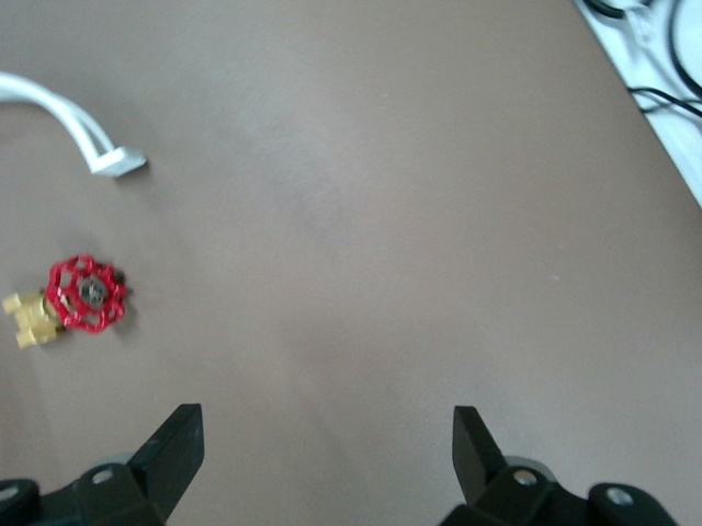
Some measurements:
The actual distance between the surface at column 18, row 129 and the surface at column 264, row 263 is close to 0.198 metres.
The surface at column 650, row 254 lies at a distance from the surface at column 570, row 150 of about 0.095 metres.
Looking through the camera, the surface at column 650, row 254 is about 0.303 metres away.
